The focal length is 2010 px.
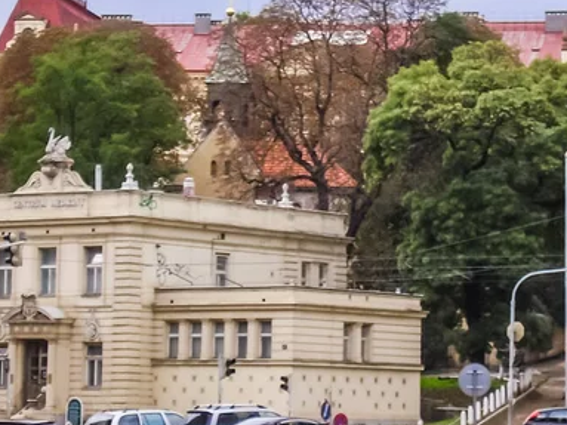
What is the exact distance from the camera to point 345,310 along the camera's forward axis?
76726 millimetres

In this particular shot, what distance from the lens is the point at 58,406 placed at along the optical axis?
77.5m

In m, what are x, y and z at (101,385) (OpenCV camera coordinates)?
(-7.00, 6.66, 77.47)

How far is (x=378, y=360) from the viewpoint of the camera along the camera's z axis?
7852cm

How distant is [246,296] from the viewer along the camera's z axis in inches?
2989

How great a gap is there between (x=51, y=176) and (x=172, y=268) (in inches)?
241

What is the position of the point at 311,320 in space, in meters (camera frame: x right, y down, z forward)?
(1.05, 4.03, 75.15)

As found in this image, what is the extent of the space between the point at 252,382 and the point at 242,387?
0.54 m

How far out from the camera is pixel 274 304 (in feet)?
246

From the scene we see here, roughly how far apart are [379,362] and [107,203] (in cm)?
1225

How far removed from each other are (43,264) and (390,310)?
45.3 feet

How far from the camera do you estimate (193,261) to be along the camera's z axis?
261ft

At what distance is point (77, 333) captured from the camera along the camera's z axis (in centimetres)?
7818

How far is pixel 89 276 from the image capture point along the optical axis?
78524 millimetres

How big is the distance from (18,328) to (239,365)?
9216 mm

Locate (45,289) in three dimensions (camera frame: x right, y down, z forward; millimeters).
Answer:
(-9424, 3045, 79573)

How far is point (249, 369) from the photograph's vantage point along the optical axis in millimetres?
75465

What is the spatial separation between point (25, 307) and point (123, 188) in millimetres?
6127
